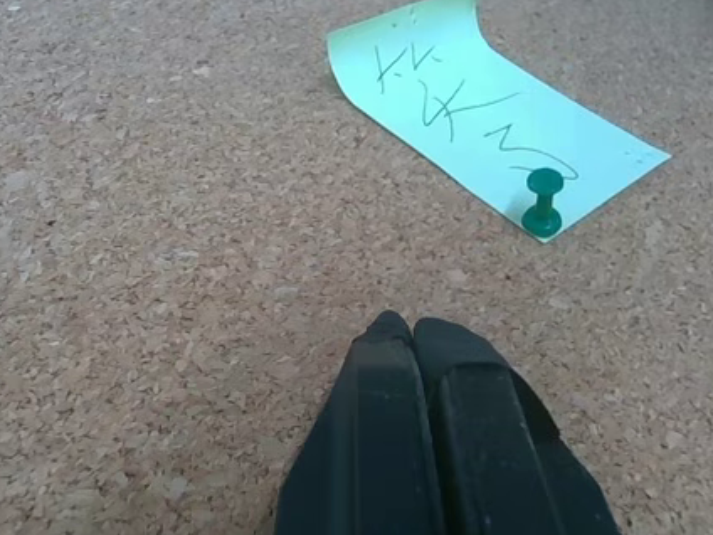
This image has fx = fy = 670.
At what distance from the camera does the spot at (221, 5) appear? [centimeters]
approx. 18.9 centimeters
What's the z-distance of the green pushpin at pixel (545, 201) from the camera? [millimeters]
approx. 129 millimeters
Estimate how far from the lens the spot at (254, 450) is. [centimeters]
approx. 9.5 centimeters
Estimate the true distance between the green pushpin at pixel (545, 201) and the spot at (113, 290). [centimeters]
approx. 8.2 centimeters
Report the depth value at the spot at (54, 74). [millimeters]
approx. 156 millimeters
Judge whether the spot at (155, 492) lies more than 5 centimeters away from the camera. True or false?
true
